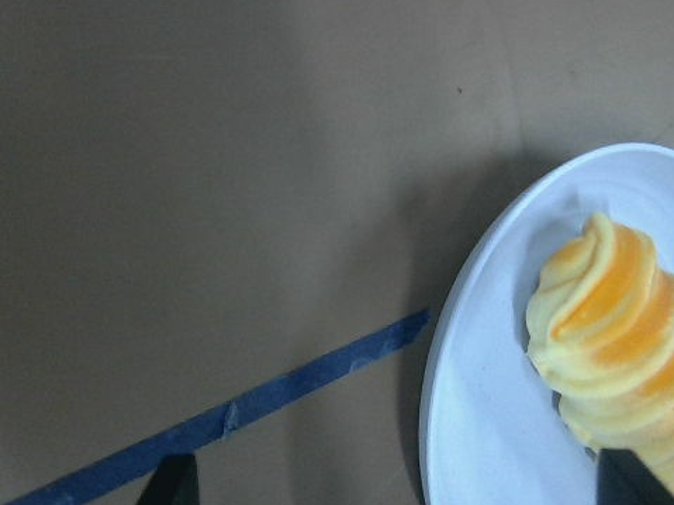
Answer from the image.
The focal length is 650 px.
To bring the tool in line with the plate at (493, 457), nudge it right.
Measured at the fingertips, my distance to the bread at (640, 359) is 11.3cm.
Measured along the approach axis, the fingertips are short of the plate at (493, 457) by 8.8cm.
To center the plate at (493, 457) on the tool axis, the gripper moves 4.5cm to the right and 4.0cm down.
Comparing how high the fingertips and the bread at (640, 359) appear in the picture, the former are lower.
